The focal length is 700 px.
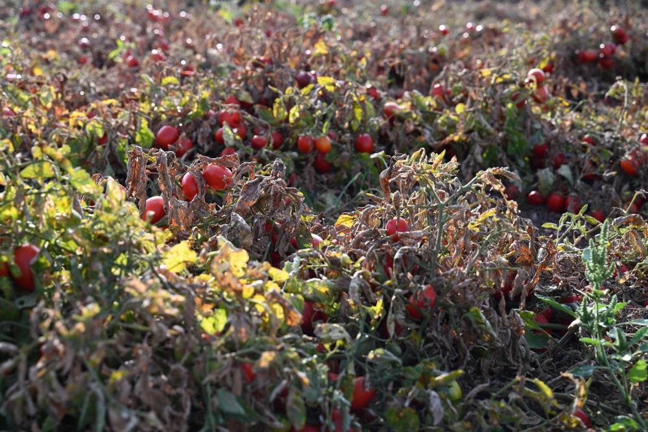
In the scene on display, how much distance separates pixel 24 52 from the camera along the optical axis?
4.74 meters

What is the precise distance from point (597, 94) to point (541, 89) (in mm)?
1526

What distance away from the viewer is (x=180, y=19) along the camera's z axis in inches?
249

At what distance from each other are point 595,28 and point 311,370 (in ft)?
15.3

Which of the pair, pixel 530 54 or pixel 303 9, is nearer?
pixel 530 54

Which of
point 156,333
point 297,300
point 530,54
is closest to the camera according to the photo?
point 156,333

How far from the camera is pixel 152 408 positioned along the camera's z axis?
1.45 m

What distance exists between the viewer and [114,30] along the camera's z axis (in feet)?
19.3

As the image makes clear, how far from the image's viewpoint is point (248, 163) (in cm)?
222

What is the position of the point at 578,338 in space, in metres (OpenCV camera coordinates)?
(0.79, 0.38, 2.16)

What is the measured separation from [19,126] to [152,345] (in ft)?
6.68

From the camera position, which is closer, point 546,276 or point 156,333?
point 156,333

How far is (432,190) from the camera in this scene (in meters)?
1.92

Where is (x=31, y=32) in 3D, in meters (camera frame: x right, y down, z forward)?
(-2.49, -1.56, 5.95)

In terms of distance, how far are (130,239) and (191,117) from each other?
1.66 metres

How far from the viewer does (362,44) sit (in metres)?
4.71

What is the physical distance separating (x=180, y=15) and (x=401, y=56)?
2701mm

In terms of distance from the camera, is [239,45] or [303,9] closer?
[239,45]

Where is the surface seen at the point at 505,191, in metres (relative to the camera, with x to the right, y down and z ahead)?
(0.92, -0.12, 3.56)

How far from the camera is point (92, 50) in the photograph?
5359 mm

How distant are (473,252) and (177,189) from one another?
963 mm

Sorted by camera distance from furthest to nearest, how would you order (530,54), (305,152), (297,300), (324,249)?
(530,54)
(305,152)
(324,249)
(297,300)

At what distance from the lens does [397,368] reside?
181 centimetres
